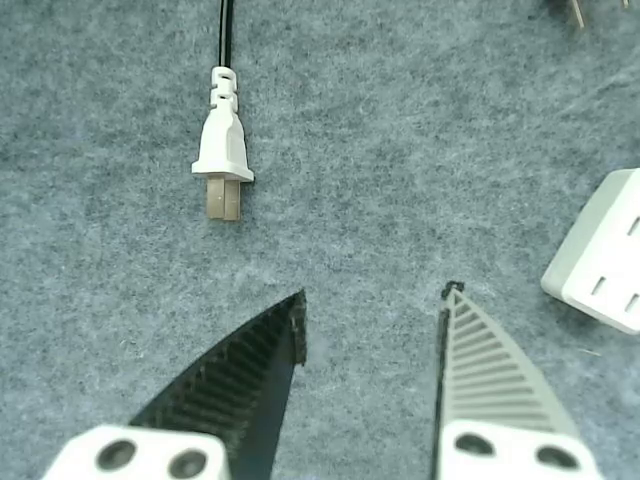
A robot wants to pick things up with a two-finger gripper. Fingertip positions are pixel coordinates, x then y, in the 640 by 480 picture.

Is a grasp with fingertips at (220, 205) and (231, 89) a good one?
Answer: No

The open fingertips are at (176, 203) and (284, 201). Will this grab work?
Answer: Yes

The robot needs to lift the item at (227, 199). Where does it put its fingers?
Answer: [[172, 155], [277, 138]]

